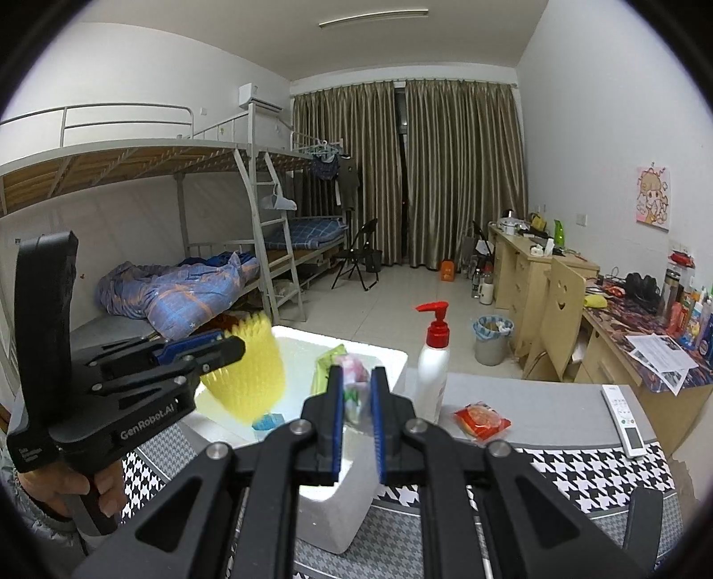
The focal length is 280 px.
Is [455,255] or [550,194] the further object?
[455,255]

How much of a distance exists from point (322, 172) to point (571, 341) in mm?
2757

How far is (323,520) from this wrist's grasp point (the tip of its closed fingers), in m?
0.12

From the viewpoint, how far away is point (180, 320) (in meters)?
1.19

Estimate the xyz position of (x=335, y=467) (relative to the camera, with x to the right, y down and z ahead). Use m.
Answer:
(-0.006, 0.047, 0.068)

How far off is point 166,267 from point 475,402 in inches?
87.25

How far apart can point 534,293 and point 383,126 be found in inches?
119.30

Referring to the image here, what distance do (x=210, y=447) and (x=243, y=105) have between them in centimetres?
372.7

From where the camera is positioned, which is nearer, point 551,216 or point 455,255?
point 551,216

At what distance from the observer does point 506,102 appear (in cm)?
249.7

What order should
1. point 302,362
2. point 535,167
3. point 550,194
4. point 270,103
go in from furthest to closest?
point 270,103, point 535,167, point 550,194, point 302,362

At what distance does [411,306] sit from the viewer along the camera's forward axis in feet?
8.50

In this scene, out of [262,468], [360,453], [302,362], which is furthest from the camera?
[302,362]

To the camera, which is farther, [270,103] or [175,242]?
[270,103]

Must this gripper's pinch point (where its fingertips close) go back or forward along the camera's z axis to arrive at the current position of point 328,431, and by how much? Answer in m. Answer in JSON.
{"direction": "back", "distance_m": 0.051}

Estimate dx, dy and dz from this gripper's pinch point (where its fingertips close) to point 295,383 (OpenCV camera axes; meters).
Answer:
(-0.078, 0.065, 0.200)

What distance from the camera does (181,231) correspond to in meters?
2.20

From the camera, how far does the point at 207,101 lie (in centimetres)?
204.8

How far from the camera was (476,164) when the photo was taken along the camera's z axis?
9.916 ft

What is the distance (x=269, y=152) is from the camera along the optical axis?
191.8cm

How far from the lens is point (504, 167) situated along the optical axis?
2.89 m

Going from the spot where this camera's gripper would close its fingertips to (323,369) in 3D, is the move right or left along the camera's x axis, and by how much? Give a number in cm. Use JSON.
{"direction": "left", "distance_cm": 1.9}

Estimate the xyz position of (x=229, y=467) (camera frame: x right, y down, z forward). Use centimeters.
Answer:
(-3.6, 4.6, 6.1)

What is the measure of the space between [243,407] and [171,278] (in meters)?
1.64

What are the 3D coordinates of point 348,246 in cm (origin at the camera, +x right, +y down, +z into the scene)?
(-11.9, -83.0, 392.9)

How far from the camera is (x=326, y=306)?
264.8cm

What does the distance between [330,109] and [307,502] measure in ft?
14.25
